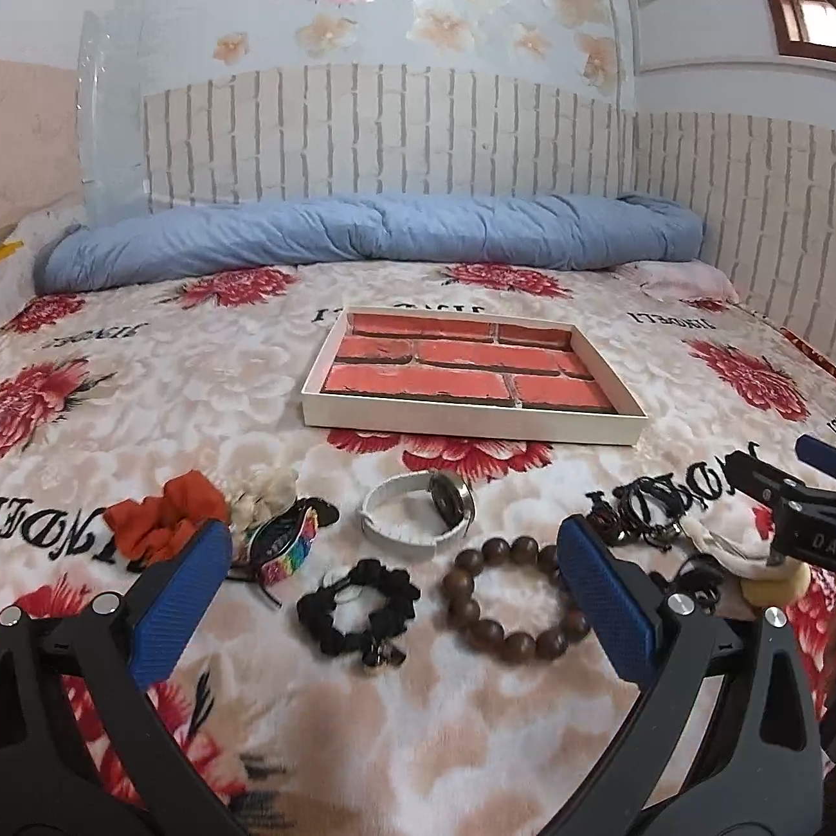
(1) Suppose a light puff of air blows the black scrunchie at pixel 315,608 slightly toward the camera's right. Do the black scrunchie at pixel 315,608 and the white watch at pixel 451,494 end up closer together or further apart?
Solution: Closer together.
(2) Wiping the photo from its left edge toward its right edge, which gets reached sooner, the white watch at pixel 451,494 or the black scrunchie at pixel 315,608?
Solution: The black scrunchie.
